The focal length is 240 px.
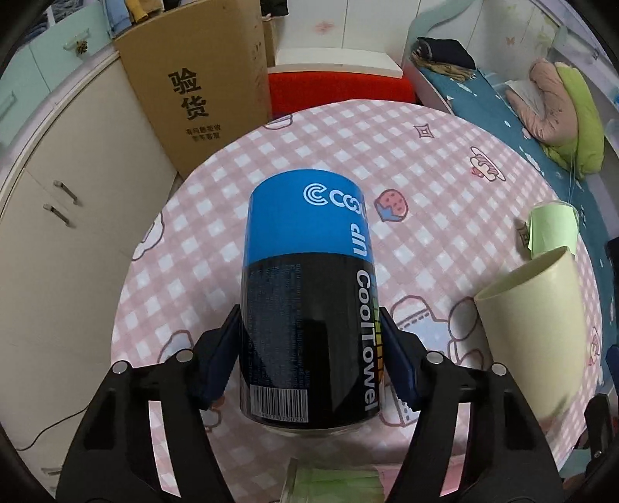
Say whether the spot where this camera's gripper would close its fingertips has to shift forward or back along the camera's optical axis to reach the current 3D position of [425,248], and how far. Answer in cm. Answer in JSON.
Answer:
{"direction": "forward", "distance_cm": 2.9}

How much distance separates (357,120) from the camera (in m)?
0.216

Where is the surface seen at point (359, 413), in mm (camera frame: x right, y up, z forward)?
(18, -59, 69)

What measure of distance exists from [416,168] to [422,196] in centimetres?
3.2

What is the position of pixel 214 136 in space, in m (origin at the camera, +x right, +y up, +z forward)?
(-0.376, 0.443, 0.803)

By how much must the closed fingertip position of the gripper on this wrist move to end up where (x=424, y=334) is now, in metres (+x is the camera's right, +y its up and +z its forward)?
(0.075, -0.021, 0.004)

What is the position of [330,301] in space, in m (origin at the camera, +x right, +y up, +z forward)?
(0.007, -0.019, 0.082)

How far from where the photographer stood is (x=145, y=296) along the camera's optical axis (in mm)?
143

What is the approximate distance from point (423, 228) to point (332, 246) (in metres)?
0.110

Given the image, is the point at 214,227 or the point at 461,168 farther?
the point at 461,168

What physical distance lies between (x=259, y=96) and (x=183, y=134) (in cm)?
34.1

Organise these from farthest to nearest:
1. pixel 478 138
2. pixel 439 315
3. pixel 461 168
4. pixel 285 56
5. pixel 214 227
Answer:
pixel 285 56, pixel 478 138, pixel 461 168, pixel 214 227, pixel 439 315

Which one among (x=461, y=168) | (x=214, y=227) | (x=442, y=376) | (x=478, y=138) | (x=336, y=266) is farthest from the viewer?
(x=478, y=138)

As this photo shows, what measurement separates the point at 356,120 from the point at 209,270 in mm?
199

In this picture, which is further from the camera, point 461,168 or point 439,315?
point 461,168

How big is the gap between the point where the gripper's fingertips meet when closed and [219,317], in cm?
5.9

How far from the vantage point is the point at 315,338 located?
0.077 metres

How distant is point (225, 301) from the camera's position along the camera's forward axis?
144 millimetres

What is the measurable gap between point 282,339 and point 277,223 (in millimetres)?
45

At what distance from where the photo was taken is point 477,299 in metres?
0.122

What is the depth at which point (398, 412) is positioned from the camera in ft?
0.375

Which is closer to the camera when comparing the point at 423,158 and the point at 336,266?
the point at 336,266

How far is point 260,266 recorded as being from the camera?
0.093m

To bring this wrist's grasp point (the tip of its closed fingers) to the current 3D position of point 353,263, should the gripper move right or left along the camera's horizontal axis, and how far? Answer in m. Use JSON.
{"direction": "right", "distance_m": 0.017}

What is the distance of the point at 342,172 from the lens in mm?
186

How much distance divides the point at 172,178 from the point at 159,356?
105.9cm

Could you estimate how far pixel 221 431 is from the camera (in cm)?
10.9
